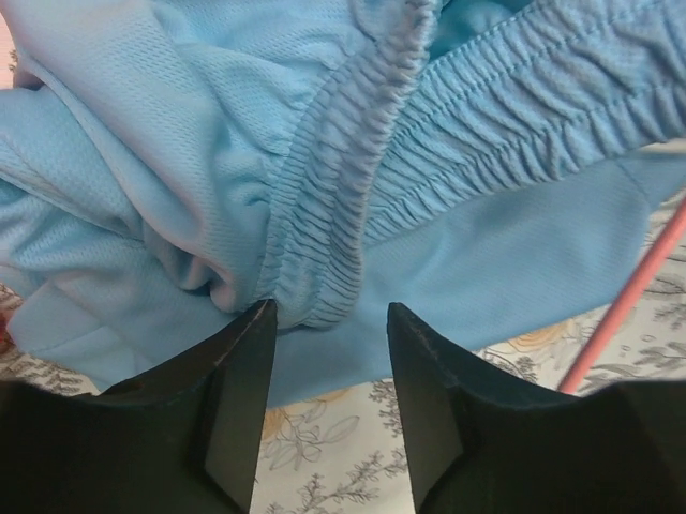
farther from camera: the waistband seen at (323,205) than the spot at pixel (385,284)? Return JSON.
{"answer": false}

